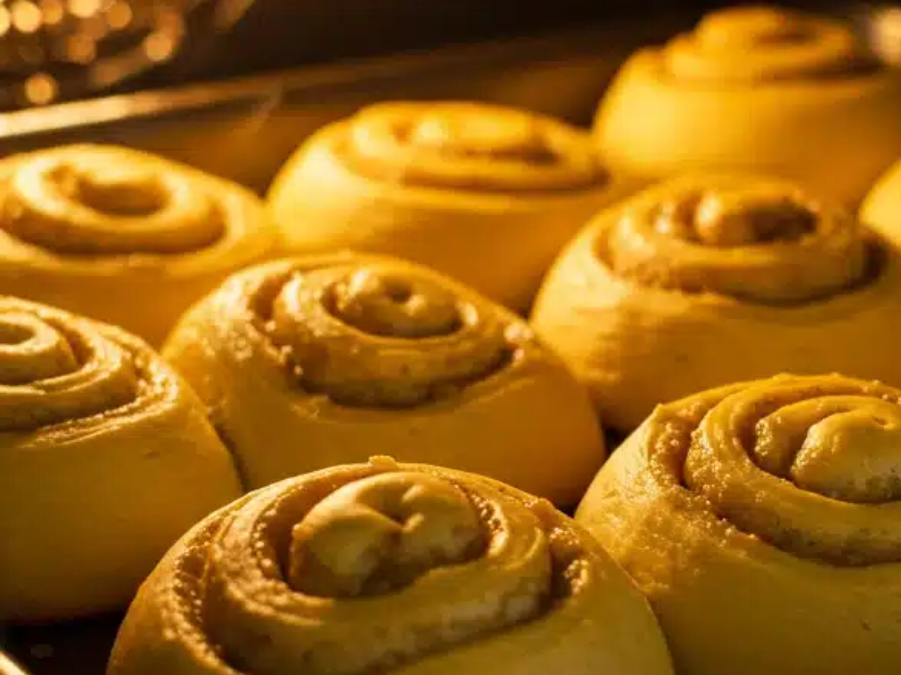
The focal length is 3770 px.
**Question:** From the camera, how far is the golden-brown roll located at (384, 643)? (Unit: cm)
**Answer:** It's roughly 62.6 centimetres from the lens.

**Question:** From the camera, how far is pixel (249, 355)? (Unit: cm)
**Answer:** It's roughly 76.3 centimetres from the lens.

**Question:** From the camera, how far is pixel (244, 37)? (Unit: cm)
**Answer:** It's roughly 90.1 centimetres from the lens.

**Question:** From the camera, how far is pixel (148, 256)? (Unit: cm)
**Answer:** It's roughly 81.4 centimetres from the lens.

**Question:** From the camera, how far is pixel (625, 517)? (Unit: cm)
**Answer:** It's roughly 70.4 centimetres from the lens.

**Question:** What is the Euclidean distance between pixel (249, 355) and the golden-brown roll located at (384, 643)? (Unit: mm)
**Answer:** Around 150 millimetres.

